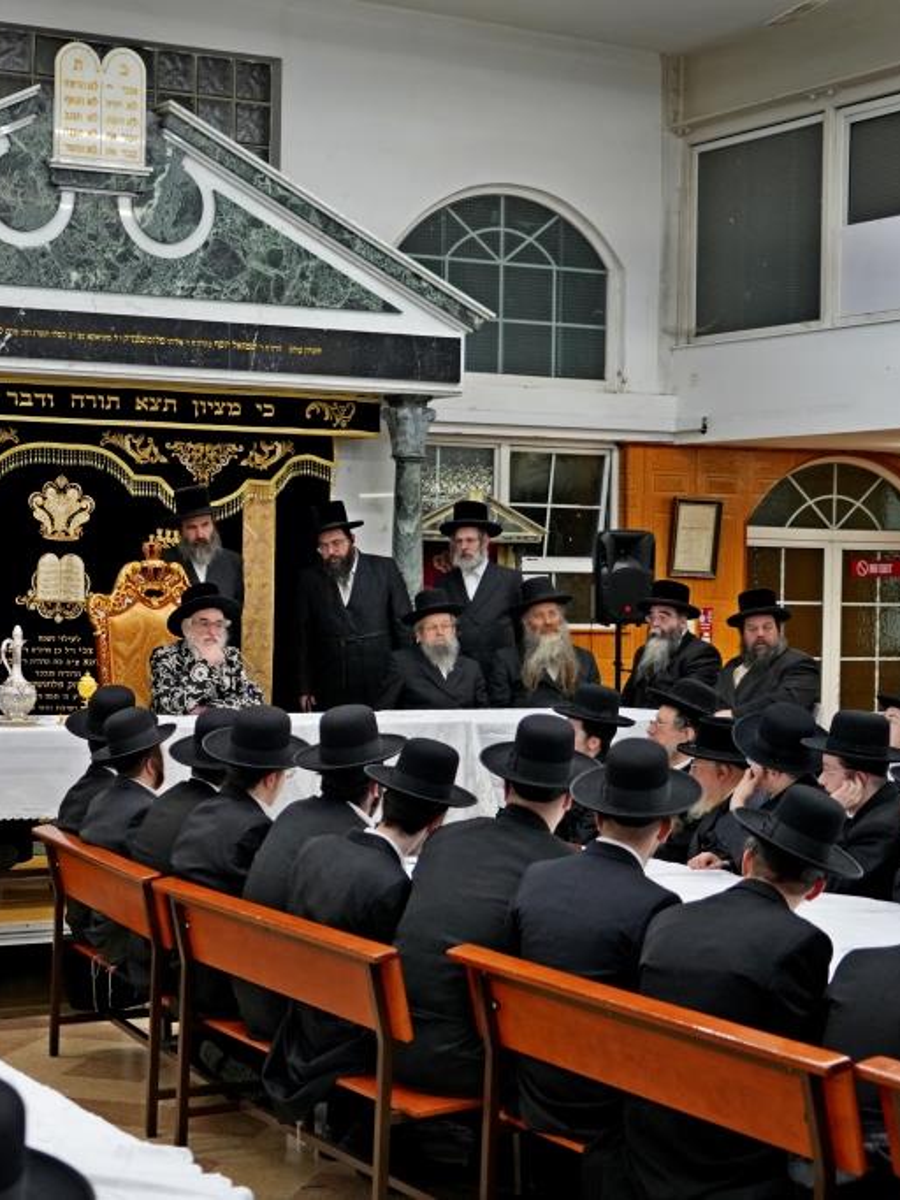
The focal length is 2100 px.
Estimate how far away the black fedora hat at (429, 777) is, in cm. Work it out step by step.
Edges: (370, 769), (476, 799)
True size ≈ 33.3 cm
Size in the image = √((476 - 370)² + (799 - 769)²) = 110 px
Distance from the camera = focal length × true size / size in the image = 2100 × 33.3 / 110 = 635.7 cm
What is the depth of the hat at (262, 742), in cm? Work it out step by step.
Edges: (202, 745), (308, 745)
True size ≈ 35.2 cm
Size in the image = 308 - 202 = 106 px
Distance from the camera = focal length × true size / size in the image = 2100 × 35.2 / 106 = 697.4 cm
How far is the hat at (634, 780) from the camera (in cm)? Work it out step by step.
Edges: (571, 788), (699, 788)
True size ≈ 32.3 cm
Size in the image = 699 - 571 = 128 px
Distance from the camera = focal length × true size / size in the image = 2100 × 32.3 / 128 = 529.9 cm
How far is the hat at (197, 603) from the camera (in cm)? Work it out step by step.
Edges: (166, 620), (241, 620)
True size ≈ 34.6 cm
Size in the image = 241 - 166 = 75 px
Distance from the camera = focal length × true size / size in the image = 2100 × 34.6 / 75 = 968.8 cm
